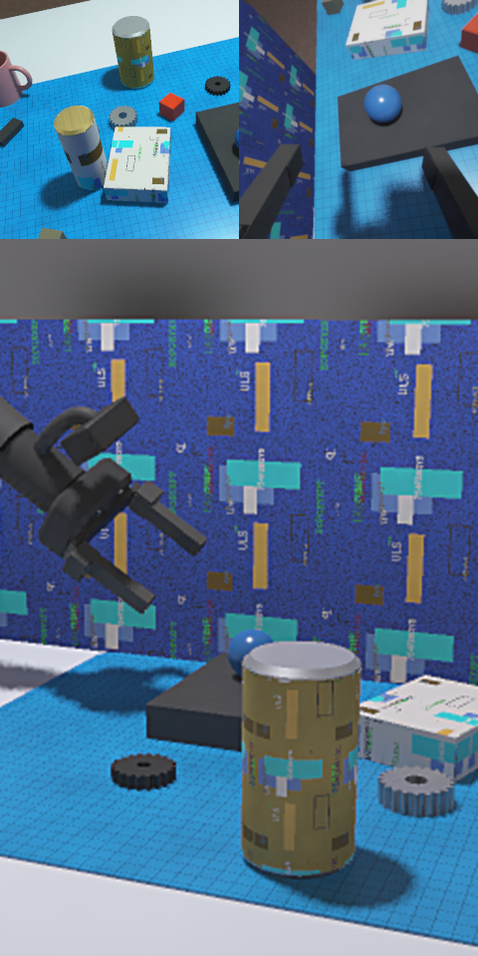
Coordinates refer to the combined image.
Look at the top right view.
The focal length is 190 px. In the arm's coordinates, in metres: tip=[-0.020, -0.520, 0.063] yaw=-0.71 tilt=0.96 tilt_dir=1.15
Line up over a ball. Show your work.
Ball: pixel (383, 103)
Going straight down, the gripper lands at: (397, 179)
Offset right in the image ~ 0.003 m
Offset up in the image ~ 0.061 m
Image right, in the arm's axes = (cos(yaw), sin(yaw)) = (cos(-0.71), sin(-0.71)) = (0.758, -0.652)
Image up, in the arm's axes = (-sin(yaw), cos(yaw)) = (0.652, 0.758)
Move = offset right * image right + offset up * image up = 0.003 * (0.758, -0.652) + 0.061 * (0.652, 0.758) = (0.042, 0.044) m
Target = tip + move = (-0.020, -0.520) + (0.042, 0.044) = (0.022, -0.476) m
Length of the move = sqrt(0.042**2 + 0.044**2) = 0.061 m
Already lined up (within 0.02 m)? 0.061 >= 0.02, so no
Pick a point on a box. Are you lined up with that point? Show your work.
Box: pixel (420, 120)
Going straight down, the gripper lands at: (397, 179)
Offset right in the image ~ 0.034 m
Offset up in the image ~ 0.056 m
Image right, in the arm's axes = (cos(yaw), sin(yaw)) = (cos(-0.71), sin(-0.71)) = (0.758, -0.652)
Image up, in the arm's axes = (-sin(yaw), cos(yaw)) = (0.652, 0.758)
Move = offset right * image right + offset up * image up = 0.034 * (0.758, -0.652) + 0.056 * (0.652, 0.758) = (0.062, 0.020) m
Target = tip + move = (-0.020, -0.520) + (0.062, 0.020) = (0.042, -0.500) m
Length of the move = sqrt(0.062**2 + 0.020**2) = 0.065 m
Lined up (within 0.02 m)? 0.065 >= 0.02, so no
